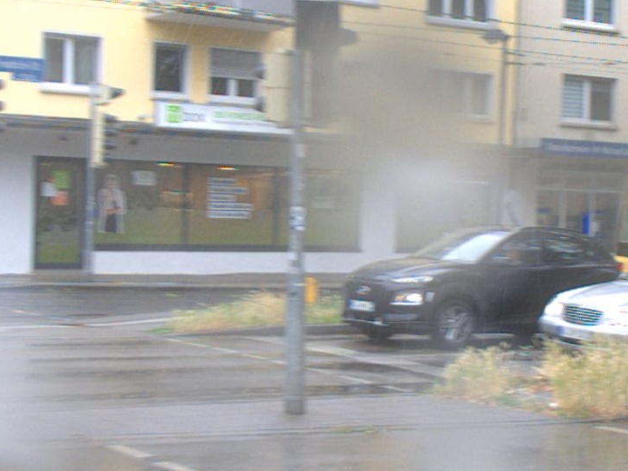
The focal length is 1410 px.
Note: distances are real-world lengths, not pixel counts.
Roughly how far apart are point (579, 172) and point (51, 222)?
1541cm

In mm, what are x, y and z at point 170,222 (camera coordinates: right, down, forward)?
(-3503, -290, 34570)

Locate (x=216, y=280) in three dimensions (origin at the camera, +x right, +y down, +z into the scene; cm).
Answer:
(-242, 105, 3507)

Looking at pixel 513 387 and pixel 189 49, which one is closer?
pixel 513 387

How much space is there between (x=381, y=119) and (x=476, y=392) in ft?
82.0

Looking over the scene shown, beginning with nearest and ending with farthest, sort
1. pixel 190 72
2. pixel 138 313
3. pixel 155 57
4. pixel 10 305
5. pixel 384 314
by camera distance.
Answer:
pixel 384 314, pixel 138 313, pixel 10 305, pixel 190 72, pixel 155 57

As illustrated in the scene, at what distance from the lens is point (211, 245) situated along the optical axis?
3506cm

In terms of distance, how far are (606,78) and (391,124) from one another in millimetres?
8250

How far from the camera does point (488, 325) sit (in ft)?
59.0

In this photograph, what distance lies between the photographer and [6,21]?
32.1 metres

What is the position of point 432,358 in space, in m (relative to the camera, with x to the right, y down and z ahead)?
(1.38, 1.37, 16.43)

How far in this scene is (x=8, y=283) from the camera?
28.6m

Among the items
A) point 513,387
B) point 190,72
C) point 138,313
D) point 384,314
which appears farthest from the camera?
point 190,72

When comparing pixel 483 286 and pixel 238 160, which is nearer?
pixel 483 286

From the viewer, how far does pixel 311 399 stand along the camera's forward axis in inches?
459

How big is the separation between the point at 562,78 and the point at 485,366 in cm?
2910

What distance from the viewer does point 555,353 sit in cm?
1384

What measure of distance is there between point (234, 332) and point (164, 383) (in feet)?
18.0

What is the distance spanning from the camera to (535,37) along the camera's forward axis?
40.4 m

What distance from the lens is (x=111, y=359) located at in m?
14.9

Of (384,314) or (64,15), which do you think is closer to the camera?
(384,314)

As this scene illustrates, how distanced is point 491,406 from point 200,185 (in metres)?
28.9

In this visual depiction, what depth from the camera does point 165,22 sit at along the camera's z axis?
112 ft
